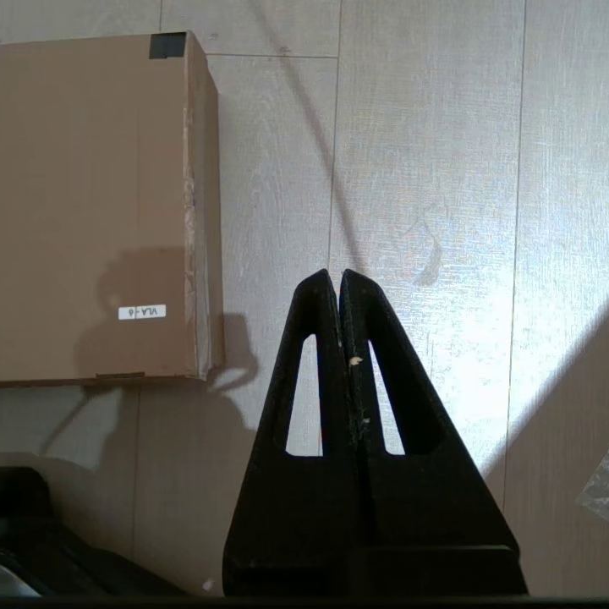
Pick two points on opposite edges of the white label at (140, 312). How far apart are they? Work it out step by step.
Real span ≈ 4.3 cm
Opposite edges: (116, 314), (166, 311)
Apparent span = sqrt((166 - 116)^2 + (314 - 311)^2) = 50 px
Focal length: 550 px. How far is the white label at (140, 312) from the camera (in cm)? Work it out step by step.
Distance = focal length * real span / apparent span = 550 * 4.3 / 50 = 47.3 cm
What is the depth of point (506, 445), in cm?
57.7
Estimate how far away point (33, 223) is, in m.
0.483
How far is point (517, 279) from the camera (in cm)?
58.2
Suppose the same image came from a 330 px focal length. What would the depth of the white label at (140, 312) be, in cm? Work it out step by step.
Distance = focal length * real span / apparent span = 330 * 4.3 / 50 = 28.4 cm
